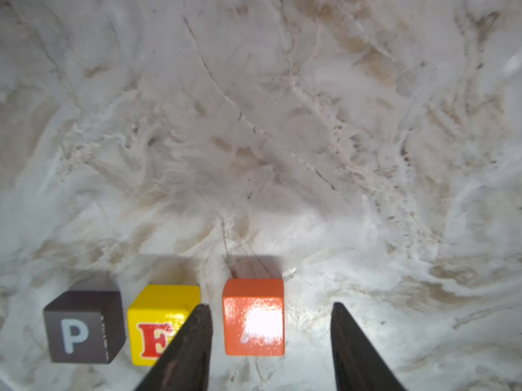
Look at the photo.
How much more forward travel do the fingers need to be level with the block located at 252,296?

2.0 cm

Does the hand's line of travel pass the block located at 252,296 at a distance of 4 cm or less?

Yes

